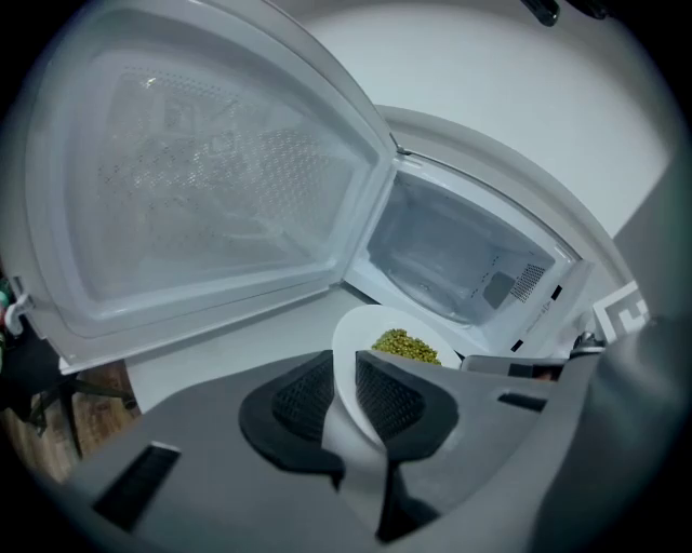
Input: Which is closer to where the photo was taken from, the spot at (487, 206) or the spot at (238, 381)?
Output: The spot at (238, 381).
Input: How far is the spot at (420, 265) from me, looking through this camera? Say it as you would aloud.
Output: Forty-eight centimetres.
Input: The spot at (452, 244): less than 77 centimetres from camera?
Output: Yes.
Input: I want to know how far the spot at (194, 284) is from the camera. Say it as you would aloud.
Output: Ten centimetres.
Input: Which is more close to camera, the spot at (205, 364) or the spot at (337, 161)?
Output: The spot at (205, 364).
